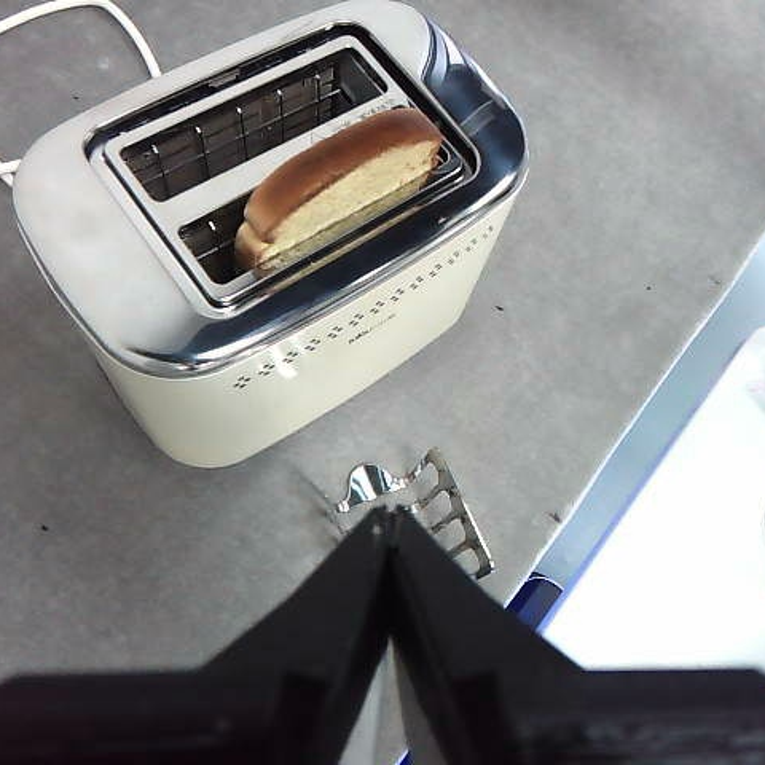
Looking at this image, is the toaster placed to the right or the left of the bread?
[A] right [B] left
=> [B] left
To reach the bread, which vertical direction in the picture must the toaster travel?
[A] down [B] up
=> [B] up
